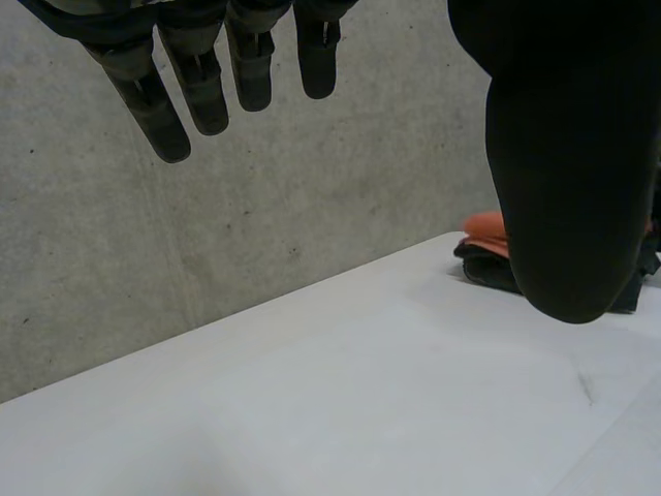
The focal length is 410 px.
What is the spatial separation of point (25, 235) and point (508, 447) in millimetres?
620

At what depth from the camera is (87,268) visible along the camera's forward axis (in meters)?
0.583

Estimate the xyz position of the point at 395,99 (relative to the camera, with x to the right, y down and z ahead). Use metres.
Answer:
(0.134, -0.320, 0.852)

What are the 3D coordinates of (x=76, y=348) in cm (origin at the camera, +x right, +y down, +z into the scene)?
(-37.4, 14.3, 59.0)

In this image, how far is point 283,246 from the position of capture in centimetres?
75.5

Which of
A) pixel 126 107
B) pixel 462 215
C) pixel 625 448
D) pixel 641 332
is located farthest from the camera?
pixel 462 215

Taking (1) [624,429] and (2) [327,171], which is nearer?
(1) [624,429]

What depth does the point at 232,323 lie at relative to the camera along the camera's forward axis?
0.677 meters

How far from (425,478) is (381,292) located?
1.296 feet

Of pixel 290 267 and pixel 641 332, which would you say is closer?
pixel 641 332

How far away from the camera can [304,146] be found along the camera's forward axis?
0.750 m

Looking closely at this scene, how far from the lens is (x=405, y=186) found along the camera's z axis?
90.3cm

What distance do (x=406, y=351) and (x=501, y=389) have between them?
12.3 cm

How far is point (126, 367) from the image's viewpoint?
58.9 cm

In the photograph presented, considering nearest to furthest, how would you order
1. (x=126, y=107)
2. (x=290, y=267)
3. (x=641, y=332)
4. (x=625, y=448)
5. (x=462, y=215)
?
(x=625, y=448), (x=641, y=332), (x=126, y=107), (x=290, y=267), (x=462, y=215)

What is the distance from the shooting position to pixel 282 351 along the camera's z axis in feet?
1.801

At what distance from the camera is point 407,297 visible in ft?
2.146

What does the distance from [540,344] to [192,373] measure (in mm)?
434

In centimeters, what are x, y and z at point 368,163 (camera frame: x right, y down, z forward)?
(7.6, -18.1, 83.7)

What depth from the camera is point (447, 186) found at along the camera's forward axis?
0.980 meters

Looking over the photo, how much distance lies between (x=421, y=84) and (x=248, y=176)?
458mm

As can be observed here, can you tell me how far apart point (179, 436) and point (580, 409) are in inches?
15.15

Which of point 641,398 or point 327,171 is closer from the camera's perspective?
point 641,398
